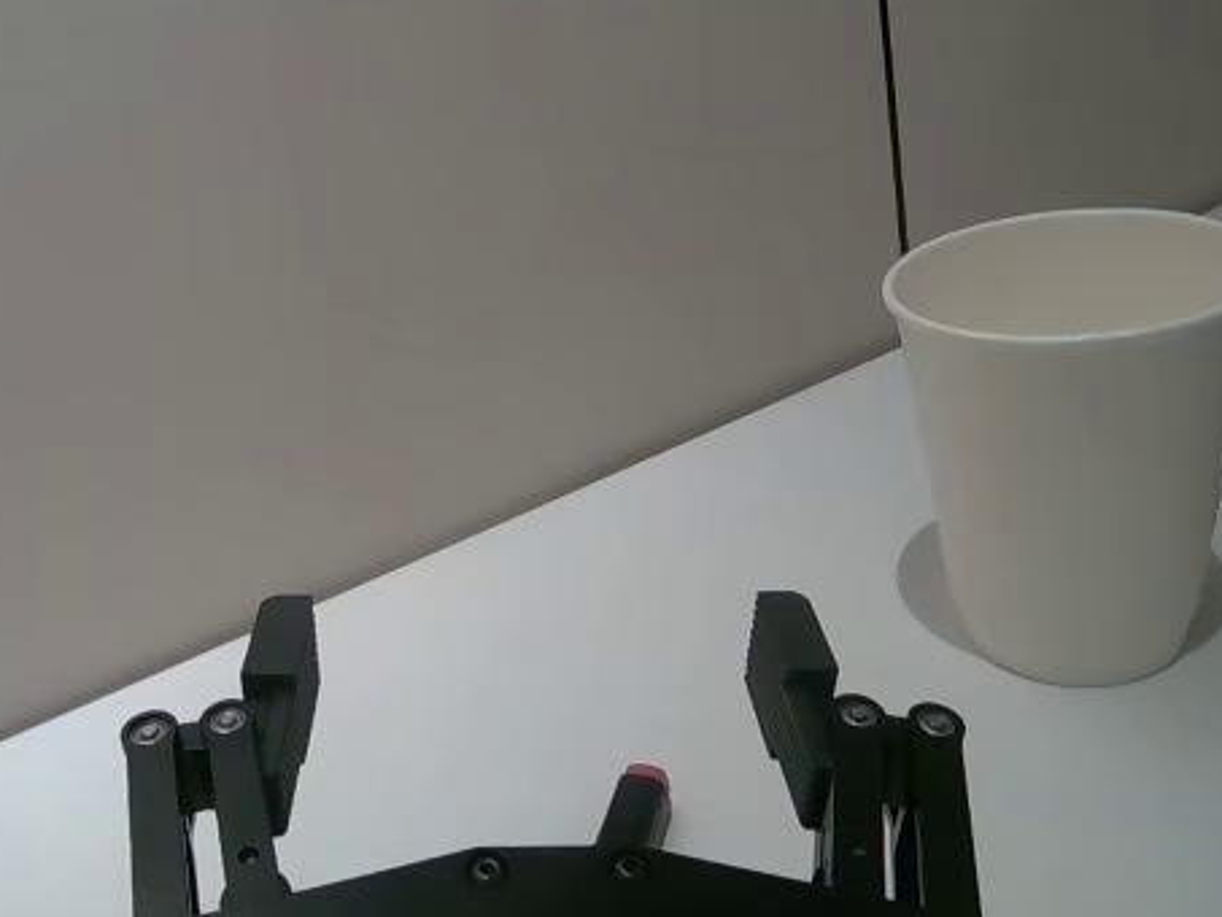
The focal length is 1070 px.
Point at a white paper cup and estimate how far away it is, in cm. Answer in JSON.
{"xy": [1077, 343], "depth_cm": 23.1}
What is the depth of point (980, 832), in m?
0.26
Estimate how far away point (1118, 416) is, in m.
0.24
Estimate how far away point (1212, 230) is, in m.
0.27
